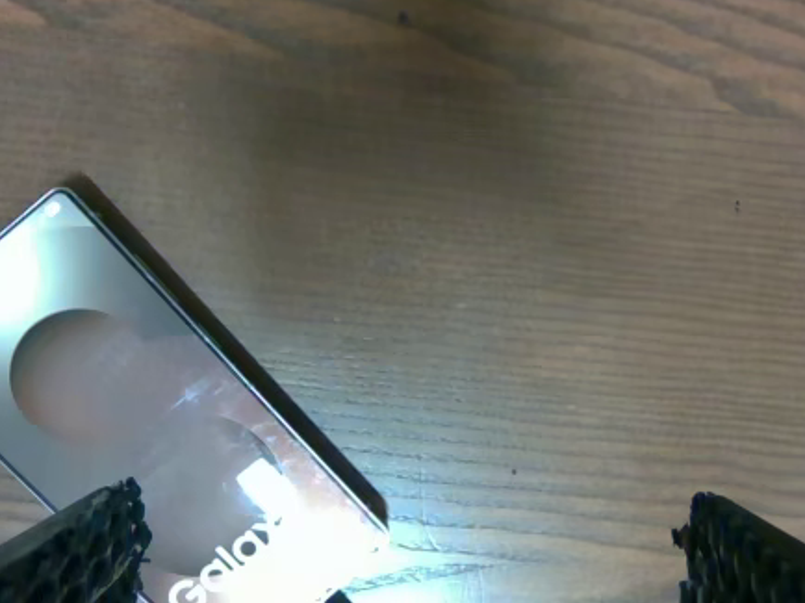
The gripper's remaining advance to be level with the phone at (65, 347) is 10 cm.
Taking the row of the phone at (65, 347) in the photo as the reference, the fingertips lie below it.
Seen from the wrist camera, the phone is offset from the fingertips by 12 cm to the left.
